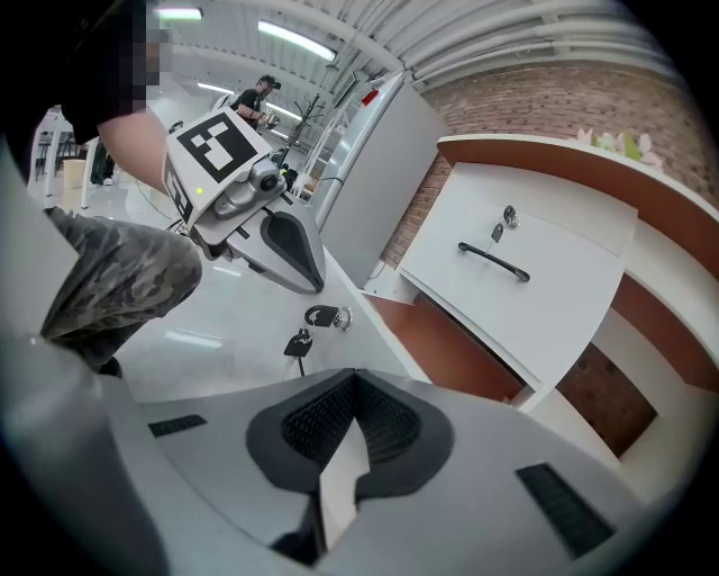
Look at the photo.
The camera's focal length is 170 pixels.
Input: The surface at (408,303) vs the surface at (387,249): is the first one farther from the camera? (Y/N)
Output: N.
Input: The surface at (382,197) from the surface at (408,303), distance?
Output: They're about 0.902 meters apart.
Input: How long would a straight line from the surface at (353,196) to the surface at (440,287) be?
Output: Around 0.918 meters, point to point.
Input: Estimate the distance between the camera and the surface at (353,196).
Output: I'd estimate 0.983 meters.
